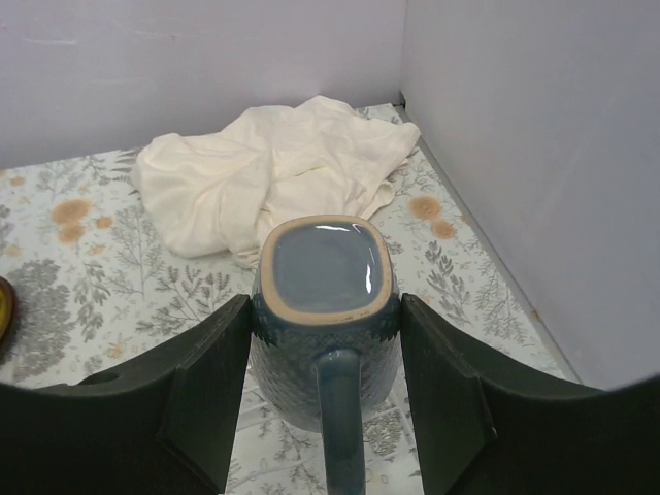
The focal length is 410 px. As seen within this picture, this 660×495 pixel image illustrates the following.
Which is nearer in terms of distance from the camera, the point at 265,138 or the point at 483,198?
the point at 483,198

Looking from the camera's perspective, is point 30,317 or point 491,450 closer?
point 491,450

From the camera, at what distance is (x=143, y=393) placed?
63 mm

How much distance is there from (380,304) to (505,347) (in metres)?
0.308

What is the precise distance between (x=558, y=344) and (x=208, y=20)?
569 millimetres

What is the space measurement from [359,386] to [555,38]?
0.342 metres

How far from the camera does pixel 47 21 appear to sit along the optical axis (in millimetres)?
488

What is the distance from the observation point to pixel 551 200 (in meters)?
0.373

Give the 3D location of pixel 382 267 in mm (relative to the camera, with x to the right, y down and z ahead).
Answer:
(17, 5, 134)

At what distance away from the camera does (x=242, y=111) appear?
2.094 feet

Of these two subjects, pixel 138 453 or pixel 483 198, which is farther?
pixel 483 198

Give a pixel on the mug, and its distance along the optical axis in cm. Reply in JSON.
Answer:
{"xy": [321, 258], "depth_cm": 13.5}

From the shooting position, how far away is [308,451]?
0.332 meters

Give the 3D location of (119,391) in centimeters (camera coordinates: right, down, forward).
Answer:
(-3.2, 2.1, 6.2)

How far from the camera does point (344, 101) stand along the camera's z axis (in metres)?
0.670

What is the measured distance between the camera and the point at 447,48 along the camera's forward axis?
495mm

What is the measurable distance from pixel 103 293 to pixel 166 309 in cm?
7.8

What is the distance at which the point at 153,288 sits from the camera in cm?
43.8
